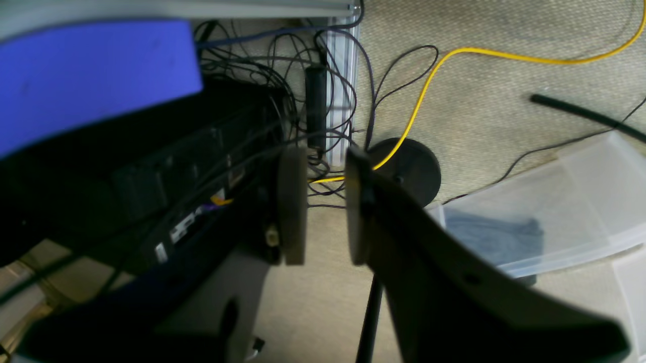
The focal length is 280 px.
### For this image, determine the depth of pixel (605, 149).
approx. 50.4 centimetres

### Find the distance between pixel (446, 89) and the camera.
approx. 57.8 centimetres

### From where the camera sits, does pixel (193, 134) lie nearer than pixel (124, 57)? (Y/N)
N

### Find the depth of pixel (443, 169).
approx. 67.0 centimetres

### the camera and pixel (387, 170) less than 90 centimetres apart? (Y/N)
Y

### Guess how far pixel (284, 62) is from the lens.
approx. 64.8 centimetres

